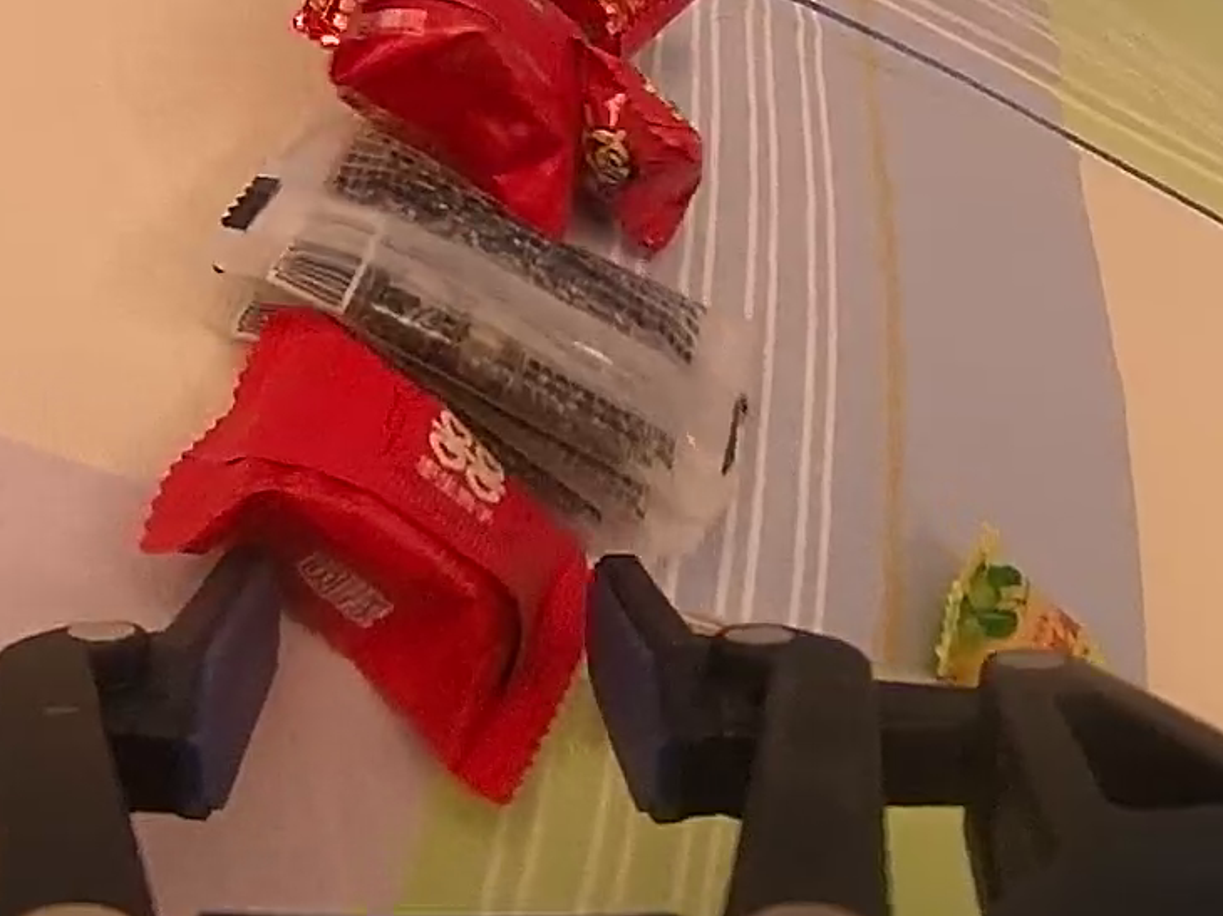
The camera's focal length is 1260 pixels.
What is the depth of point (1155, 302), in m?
0.29
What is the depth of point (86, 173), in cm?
20.6
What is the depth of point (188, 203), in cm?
20.9
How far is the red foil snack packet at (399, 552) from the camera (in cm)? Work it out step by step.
Real size ≈ 5.7 cm
Edges: (219, 421), (571, 678)
Apparent size = sqrt((571 - 219)^2 + (678 - 421)^2) = 436 px
Distance = focal length * real size / apparent size = 1260 * 5.7 / 436 = 16.5 cm
